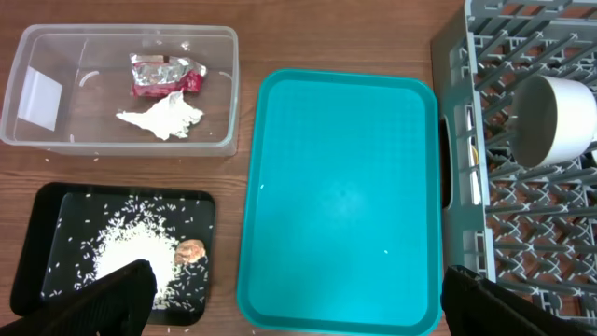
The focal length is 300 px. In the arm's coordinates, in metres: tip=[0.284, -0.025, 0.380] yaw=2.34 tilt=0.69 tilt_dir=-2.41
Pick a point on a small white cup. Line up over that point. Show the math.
Small white cup: at (554, 106)
Spot straight below the gripper: (288, 247)
Error right in the image ~ 0.291 m
Error up in the image ~ 0.160 m
Image right, in the arm's axes = (cos(yaw), sin(yaw)) = (cos(2.34), sin(2.34)) = (-0.696, 0.718)
Image up, in the arm's axes = (-sin(yaw), cos(yaw)) = (-0.718, -0.696)
Move = error right * image right + error up * image up = 0.291 * (-0.696, 0.718) + 0.160 * (-0.718, -0.696) = (-0.317, 0.098) m
New position = tip + move = (0.284, -0.025) + (-0.317, 0.098) = (-0.033, 0.073) m
Length of the move = sqrt((-0.317)**2 + 0.098**2) = 0.332 m
Lined up to begin with (within 0.02 m)? 0.332 >= 0.02, so no
